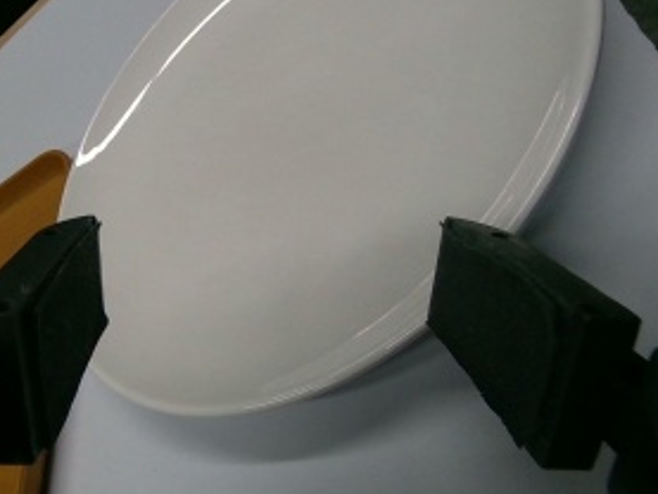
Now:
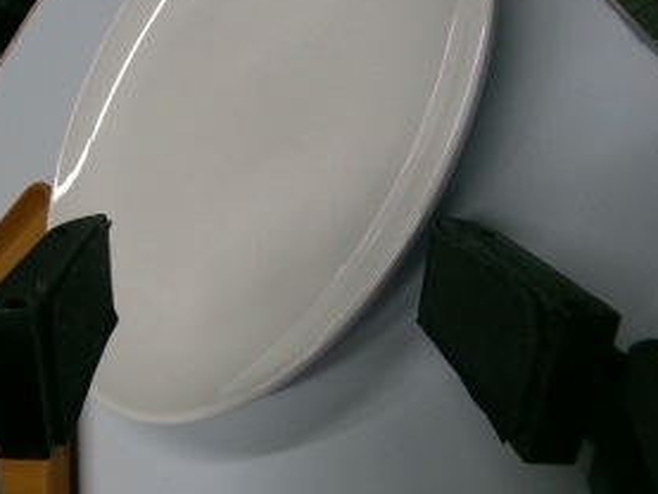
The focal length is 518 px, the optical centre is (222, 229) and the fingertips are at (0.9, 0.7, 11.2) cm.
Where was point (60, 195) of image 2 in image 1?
[82, 168]
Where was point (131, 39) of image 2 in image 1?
[184, 31]
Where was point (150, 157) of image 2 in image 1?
[183, 149]
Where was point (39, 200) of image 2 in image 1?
[54, 167]
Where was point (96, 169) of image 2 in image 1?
[123, 150]
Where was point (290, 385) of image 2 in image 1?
[314, 399]
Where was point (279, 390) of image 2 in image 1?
[299, 400]
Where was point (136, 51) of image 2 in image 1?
[187, 43]
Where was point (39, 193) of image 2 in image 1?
[55, 160]
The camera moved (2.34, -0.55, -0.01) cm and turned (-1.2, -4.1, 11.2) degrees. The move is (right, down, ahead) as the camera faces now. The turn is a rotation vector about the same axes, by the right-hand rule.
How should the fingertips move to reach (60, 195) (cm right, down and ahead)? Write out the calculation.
Same point in image 1: (82, 168)
Lens distortion: small
With the camera's turn undone = (82, 168) rotated by (1.2, 4.1, -11.2) degrees = (111, 183)
Shift in x = 111 − 60 = 51 px
Pixels from centre = 111 − 222 = -111 px
Depth = (focal length × move right − pixels from centre × move ahead) ÷ shift = (518 × 2.34 − (-111) × (-0.01)) ÷ 51 = (1212.12 − 1.11) ÷ 51 = 1211.01 ÷ 51 = 23.7 cm
Right of the camera = (x − centre x) × depth ÷ focal length = (60 − 222) × 23.7 ÷ 518 = -7.4 cm
Down from the camera = (y − centre y) × depth ÷ focal length = (195 − 229) × 23.7 ÷ 518 = -1.6 cm
Offset = (right, down, depth) − fingertips = (-7.4, -1.6, 23.7) − (0.9, 0.7, 11.2) = (-8.3, -2.3, 12.5) cm
Between the fingers? no
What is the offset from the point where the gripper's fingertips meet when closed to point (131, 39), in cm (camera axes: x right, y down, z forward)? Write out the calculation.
Same point in image 1: (184, 31)
Lens distortion: small
With the camera's turn undone = (184, 31) rotated by (1.2, 4.1, -11.2) degrees = (182, 27)
Shift in x = 182 − 131 = 51 px
Pixels from centre = 182 − 222 = -40 px
Depth = (focal length × move right − pixels from centre × move ahead) ÷ shift = (518 × 2.34 − (-40) × (-0.01)) ÷ 51 = (1212.12 − 0.4) ÷ 51 = 1211.72 ÷ 51 = 23.8 cm
Right of the camera = (x − centre x) × depth ÷ focal length = (131 − 222) × 23.8 ÷ 518 = -4.2 cm
Down from the camera = (y − centre y) × depth ÷ focal length = (39 − 229) × 23.8 ÷ 518 = -8.7 cm
Offset = (right, down, depth) − fingertips = (-4.2, -8.7, 23.8) − (0.9, 0.7, 11.2) = (-5.1, -9.4, 12.6) cm
Between the fingers? no
